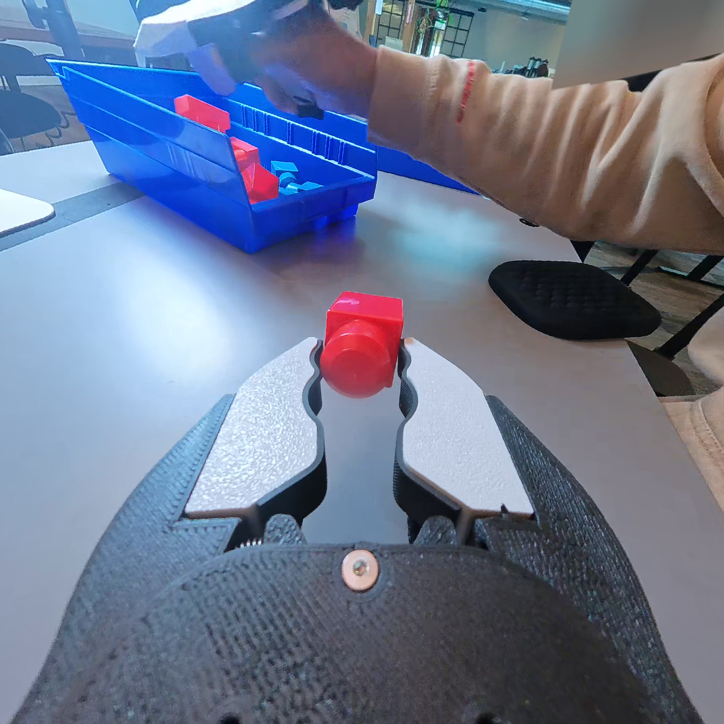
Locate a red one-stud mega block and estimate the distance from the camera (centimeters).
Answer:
(362, 341), 10.8 centimeters

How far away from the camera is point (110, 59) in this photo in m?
1.443

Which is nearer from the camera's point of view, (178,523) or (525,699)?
(525,699)

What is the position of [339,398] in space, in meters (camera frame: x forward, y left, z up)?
(0.205, 0.015, -0.025)

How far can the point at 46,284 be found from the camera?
234mm

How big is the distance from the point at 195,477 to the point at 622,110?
16.24 inches

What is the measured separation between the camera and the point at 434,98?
0.281 meters

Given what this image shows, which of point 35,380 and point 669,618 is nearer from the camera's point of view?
point 669,618

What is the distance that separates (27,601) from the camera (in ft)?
0.377

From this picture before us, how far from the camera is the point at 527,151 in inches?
11.45

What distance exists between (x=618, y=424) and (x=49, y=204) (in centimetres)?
56.9

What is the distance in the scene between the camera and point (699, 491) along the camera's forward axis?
0.655ft

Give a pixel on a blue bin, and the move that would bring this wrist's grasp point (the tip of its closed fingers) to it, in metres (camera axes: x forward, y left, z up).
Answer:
[219, 172], offset (0.113, 0.120, 0.152)

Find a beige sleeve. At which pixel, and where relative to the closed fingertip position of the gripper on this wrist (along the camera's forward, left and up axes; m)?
(548,149), offset (0.141, -0.176, 0.191)

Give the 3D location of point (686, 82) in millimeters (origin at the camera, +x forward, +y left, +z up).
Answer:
(244, -261, 225)

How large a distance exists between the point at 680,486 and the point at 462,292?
229mm

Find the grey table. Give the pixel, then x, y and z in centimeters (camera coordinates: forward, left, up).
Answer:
(157, 333), at (21.9, 14.8, 2.1)

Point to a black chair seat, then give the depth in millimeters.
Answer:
[572, 298], 317 millimeters

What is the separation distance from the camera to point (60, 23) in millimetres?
460

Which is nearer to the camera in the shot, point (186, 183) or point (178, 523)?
point (178, 523)

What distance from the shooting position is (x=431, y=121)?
29.2 cm

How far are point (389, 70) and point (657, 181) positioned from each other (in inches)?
10.14
